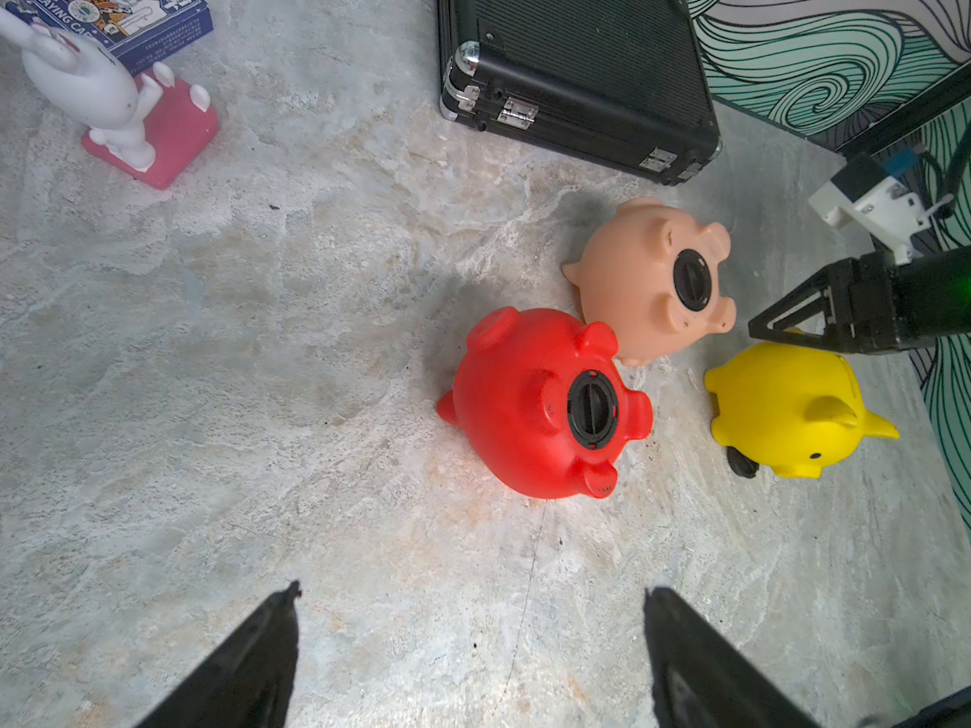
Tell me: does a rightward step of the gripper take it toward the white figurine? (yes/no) No.
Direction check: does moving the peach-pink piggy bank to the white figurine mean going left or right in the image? left
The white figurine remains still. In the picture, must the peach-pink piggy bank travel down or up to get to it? up
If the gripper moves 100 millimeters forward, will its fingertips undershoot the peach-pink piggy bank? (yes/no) Yes.
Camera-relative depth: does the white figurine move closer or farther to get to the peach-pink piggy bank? farther
